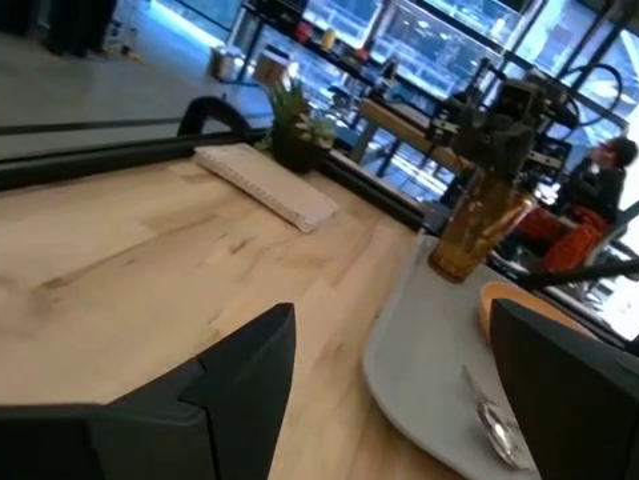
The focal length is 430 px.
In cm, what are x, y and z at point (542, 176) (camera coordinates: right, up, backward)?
(28.6, 8.1, -53.2)

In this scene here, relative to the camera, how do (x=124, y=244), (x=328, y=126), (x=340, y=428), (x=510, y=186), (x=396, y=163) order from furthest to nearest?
(x=396, y=163), (x=328, y=126), (x=510, y=186), (x=124, y=244), (x=340, y=428)

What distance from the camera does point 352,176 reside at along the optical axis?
791 millimetres

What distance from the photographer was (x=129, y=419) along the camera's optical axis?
4.3cm

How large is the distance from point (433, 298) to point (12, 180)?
0.45 metres

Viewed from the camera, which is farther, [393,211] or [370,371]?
[393,211]

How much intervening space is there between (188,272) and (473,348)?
323 millimetres

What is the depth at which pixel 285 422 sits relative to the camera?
0.28m

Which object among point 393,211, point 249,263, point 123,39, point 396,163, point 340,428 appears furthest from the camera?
point 123,39

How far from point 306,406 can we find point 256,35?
5.17 metres

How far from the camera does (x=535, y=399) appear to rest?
3.18 inches

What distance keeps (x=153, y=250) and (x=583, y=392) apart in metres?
0.36

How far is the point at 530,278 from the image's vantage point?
717 millimetres

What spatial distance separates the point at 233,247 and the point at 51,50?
3894 mm

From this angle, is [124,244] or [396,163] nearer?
[124,244]

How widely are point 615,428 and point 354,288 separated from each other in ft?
1.38

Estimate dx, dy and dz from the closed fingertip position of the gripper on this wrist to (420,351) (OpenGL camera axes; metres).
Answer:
(0.084, -0.092, -0.321)

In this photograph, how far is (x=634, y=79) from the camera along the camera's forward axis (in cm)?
423.3

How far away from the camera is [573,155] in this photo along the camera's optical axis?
1.703 feet

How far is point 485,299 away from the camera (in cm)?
56.3

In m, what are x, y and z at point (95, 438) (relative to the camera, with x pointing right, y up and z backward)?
(-0.019, -0.017, -0.038)

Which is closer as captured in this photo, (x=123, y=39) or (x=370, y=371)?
(x=370, y=371)

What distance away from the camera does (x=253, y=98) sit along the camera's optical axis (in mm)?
4843

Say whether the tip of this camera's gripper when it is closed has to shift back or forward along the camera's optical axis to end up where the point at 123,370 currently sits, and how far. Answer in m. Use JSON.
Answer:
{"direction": "forward", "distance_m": 0.159}

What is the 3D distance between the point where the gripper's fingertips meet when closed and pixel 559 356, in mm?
43

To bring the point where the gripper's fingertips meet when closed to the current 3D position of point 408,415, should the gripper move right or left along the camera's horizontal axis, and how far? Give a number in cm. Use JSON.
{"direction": "right", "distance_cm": 5.3}

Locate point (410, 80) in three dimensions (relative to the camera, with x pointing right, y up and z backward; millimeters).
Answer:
(988, 1718, -4600)
